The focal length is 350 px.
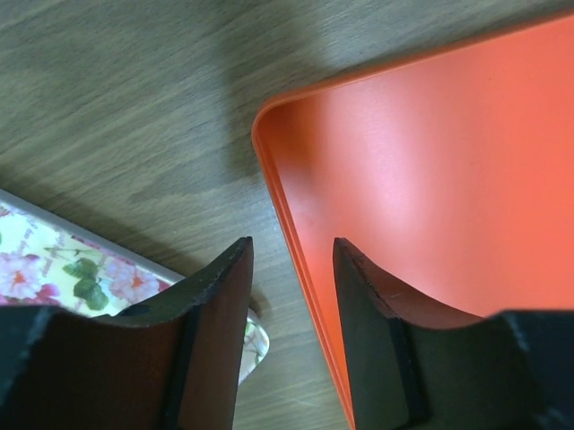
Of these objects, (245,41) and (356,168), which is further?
(356,168)

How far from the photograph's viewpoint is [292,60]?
148 mm

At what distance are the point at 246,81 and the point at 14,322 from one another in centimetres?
13.7

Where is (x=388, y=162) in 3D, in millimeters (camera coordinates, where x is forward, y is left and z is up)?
(170, -48, 27)

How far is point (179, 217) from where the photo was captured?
0.190 metres

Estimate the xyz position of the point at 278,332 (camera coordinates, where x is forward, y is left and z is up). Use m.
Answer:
(0.237, 0.008, -0.078)

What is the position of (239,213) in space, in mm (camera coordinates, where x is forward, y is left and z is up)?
(188, 28, 2)

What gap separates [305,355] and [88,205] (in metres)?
0.171

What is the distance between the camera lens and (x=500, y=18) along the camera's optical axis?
5.47 inches

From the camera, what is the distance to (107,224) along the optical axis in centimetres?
19.3

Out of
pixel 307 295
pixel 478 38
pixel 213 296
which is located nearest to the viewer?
pixel 213 296

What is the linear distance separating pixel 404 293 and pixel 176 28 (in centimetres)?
13.5

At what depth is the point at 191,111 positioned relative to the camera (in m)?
0.160

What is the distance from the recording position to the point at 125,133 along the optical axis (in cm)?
16.6

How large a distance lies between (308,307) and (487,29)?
0.163 metres

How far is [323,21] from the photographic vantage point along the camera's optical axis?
0.462 ft

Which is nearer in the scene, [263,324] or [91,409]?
[91,409]

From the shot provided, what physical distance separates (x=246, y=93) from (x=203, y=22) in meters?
0.032

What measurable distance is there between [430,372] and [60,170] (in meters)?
0.191

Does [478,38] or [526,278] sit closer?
[478,38]

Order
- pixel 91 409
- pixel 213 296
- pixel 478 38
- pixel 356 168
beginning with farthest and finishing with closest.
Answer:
pixel 356 168
pixel 478 38
pixel 213 296
pixel 91 409

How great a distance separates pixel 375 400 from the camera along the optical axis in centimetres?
8.1

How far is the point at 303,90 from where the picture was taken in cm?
14.8
